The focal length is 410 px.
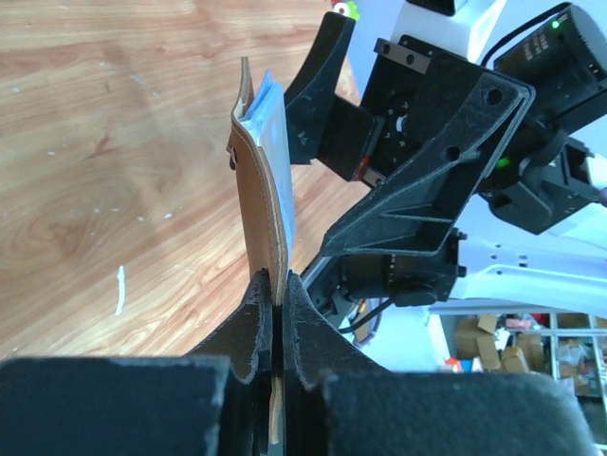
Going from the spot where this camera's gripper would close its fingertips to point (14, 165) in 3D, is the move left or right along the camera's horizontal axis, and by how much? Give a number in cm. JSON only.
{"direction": "left", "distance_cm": 15.9}

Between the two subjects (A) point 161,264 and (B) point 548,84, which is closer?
(B) point 548,84

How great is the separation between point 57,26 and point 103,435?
0.31 meters

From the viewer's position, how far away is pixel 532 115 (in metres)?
0.28

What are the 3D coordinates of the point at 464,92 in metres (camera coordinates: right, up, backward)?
(0.086, 0.073, -0.225)

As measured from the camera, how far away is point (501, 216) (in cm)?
34.3

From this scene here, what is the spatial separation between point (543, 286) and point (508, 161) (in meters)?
0.20

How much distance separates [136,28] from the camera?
0.32 metres

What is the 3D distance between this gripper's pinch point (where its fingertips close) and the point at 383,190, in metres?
0.09

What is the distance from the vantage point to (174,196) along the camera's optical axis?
0.33m

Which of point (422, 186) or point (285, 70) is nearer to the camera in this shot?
point (422, 186)

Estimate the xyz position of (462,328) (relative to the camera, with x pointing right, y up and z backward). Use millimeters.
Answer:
(1566, -993, -4120)

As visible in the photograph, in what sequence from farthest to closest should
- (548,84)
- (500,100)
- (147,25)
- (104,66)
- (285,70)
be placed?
1. (285,70)
2. (147,25)
3. (104,66)
4. (548,84)
5. (500,100)

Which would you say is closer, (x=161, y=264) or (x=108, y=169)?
(x=108, y=169)

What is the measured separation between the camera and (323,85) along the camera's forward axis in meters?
0.28

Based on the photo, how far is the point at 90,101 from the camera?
276mm

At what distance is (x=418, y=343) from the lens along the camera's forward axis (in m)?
0.78

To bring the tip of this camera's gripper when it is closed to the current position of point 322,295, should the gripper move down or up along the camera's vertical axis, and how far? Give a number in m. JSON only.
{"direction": "down", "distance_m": 0.063}

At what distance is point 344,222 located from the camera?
20.6cm

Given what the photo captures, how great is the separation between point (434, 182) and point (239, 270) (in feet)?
0.71

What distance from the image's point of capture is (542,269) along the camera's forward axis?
1.455ft

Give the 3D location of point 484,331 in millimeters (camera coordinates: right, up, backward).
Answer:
(1767, -1013, -4091)

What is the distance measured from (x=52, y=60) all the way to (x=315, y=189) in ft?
1.09

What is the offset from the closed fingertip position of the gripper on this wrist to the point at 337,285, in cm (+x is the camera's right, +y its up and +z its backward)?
(5.1, -5.4, -37.1)

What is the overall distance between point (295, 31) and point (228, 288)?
361 millimetres

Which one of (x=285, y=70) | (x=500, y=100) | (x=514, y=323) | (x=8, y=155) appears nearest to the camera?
(x=500, y=100)

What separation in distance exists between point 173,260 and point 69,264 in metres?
0.08
